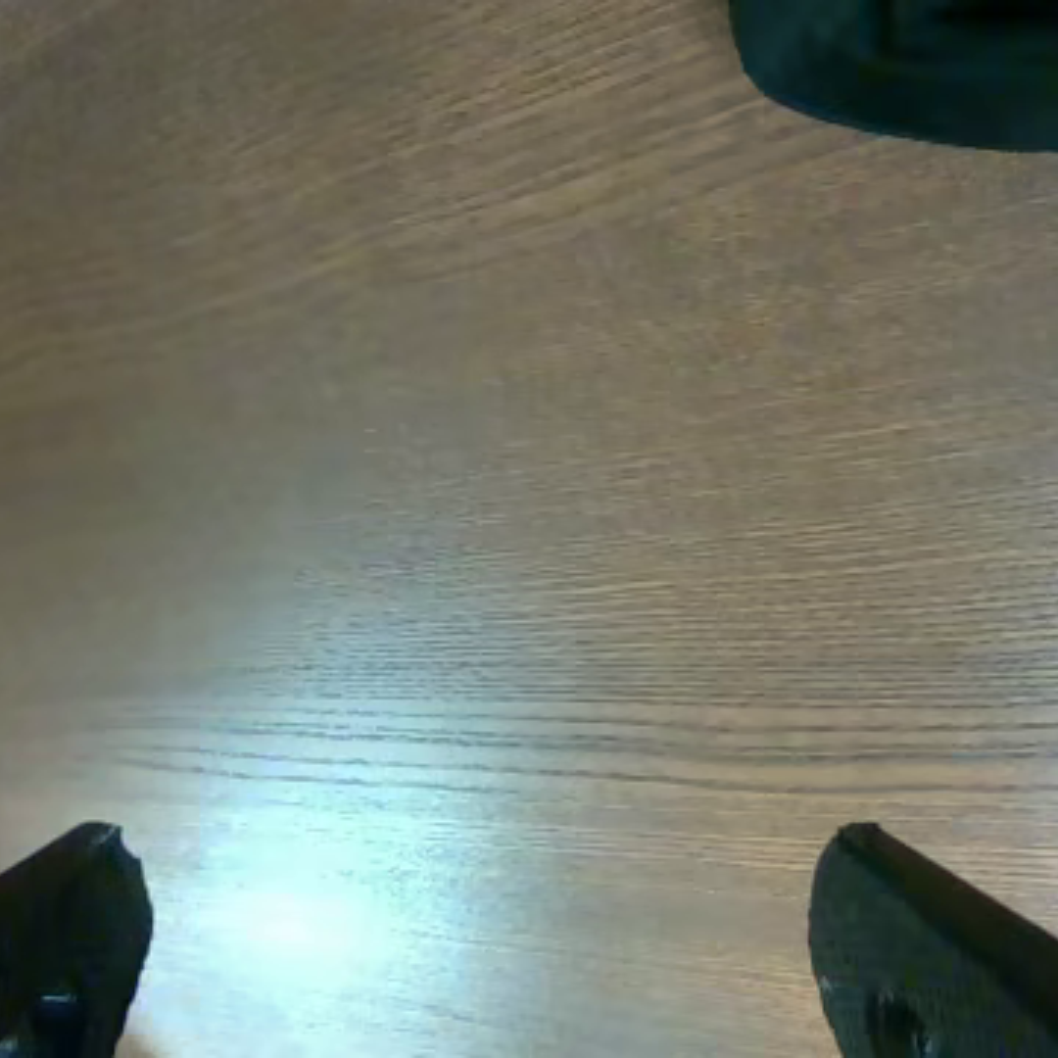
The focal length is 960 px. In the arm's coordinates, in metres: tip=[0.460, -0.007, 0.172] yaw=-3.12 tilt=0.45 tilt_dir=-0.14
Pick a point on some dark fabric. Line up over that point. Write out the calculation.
Dark fabric: pixel (1015, 74)
Spot straight below the gripper: (774, 444)
Error right in the picture ~ 0.040 m
Error up in the picture ~ 0.085 m
Picture right, in the arm's axes = (cos(yaw), sin(yaw)) = (cos(-3.12), sin(-3.12)) = (-1.000, -0.022)
Picture up, in the arm's axes = (-sin(yaw), cos(yaw)) = (0.022, -1.000)
Move = error right * picture right + error up * picture up = 0.040 * (-1.000, -0.022) + 0.085 * (0.022, -1.000) = (-0.038, -0.086) m
New position = tip + move = (0.460, -0.007) + (-0.038, -0.086) = (0.422, -0.093) m
Length of the move = sqrt((-0.038)**2 + (-0.086)**2) = 0.094 m
Lined up before the move (within 0.02 m)? 0.094 >= 0.02, so no
